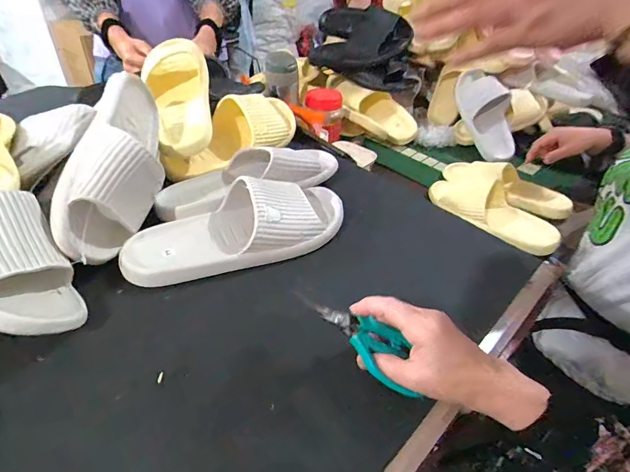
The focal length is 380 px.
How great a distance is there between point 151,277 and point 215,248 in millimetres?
80

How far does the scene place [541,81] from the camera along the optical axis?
1.117 meters

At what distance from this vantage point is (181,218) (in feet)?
1.662

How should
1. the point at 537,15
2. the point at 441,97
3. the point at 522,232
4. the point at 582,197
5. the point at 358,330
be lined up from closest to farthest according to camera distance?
the point at 537,15
the point at 358,330
the point at 522,232
the point at 582,197
the point at 441,97

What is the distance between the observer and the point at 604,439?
0.306m

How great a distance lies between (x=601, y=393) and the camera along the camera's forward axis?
2.002 feet

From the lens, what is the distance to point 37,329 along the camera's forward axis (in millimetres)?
351

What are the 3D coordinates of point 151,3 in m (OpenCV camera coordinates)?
(-0.399, -0.566, 0.931)

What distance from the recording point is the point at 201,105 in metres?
0.603

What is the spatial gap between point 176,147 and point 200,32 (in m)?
0.476

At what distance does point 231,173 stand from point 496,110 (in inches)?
30.08

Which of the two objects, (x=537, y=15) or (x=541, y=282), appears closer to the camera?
(x=537, y=15)

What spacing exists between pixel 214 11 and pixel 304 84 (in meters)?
0.330

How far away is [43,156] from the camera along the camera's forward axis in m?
0.455

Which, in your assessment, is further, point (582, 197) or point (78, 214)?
point (582, 197)

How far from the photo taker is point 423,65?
1.137 metres

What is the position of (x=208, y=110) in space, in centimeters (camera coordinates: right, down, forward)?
(-16.9, -20.0, 60.8)

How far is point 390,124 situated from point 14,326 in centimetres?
96.8

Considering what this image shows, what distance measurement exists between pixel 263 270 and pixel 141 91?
0.324m

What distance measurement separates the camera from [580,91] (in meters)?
1.049

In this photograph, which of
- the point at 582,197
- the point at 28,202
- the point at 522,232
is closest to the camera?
the point at 28,202

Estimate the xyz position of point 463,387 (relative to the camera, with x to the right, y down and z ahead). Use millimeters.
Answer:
(125, 128, 322)

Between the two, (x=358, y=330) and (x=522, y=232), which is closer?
(x=358, y=330)
